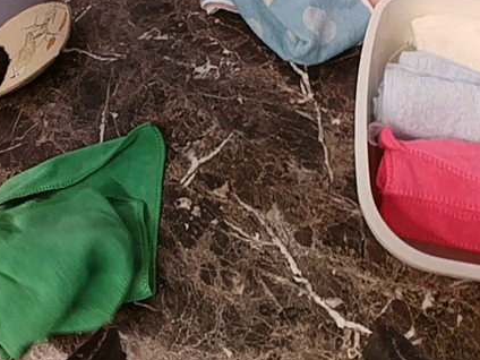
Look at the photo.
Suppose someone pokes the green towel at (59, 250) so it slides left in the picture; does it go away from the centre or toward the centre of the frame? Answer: away from the centre
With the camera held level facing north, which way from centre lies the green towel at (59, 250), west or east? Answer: west
